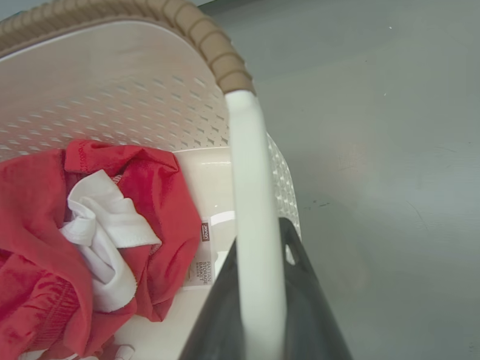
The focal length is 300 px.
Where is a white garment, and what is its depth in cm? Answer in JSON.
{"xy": [107, 227], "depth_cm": 19.3}
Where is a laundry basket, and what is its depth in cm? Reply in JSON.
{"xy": [110, 67], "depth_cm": 14.7}
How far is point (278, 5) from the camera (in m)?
0.419
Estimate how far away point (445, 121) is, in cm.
34.3
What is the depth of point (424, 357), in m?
0.328
